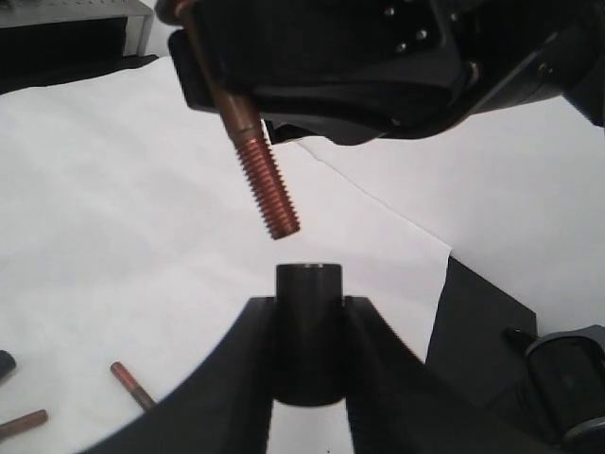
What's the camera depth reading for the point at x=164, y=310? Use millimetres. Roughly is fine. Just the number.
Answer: 441
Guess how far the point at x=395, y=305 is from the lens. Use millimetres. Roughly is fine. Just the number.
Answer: 593
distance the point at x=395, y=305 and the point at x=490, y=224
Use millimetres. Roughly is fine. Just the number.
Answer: 226
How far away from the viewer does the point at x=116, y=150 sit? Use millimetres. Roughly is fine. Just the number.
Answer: 580
